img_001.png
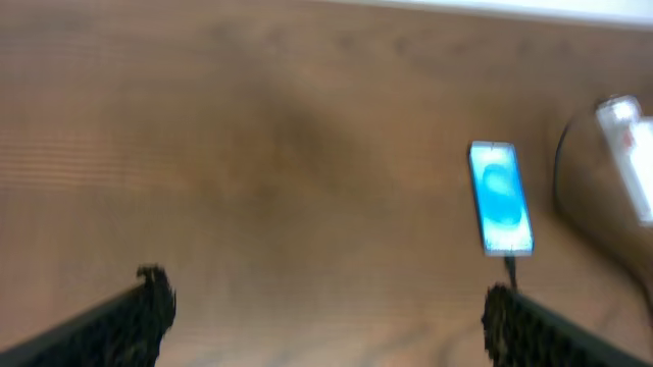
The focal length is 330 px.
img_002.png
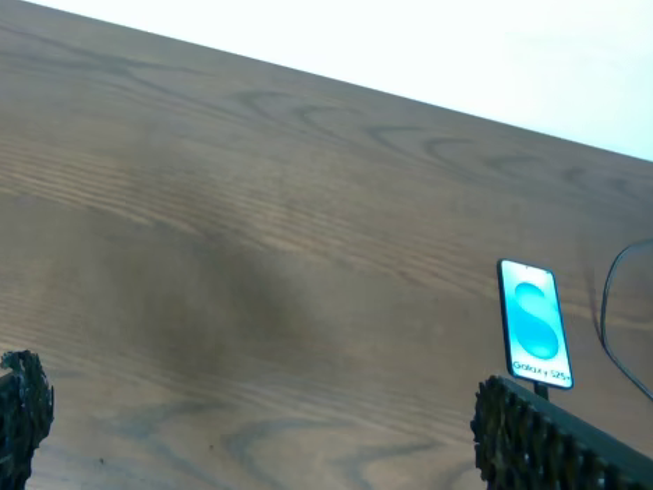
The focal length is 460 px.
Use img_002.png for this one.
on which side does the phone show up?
Right.
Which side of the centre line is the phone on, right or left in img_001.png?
Right.
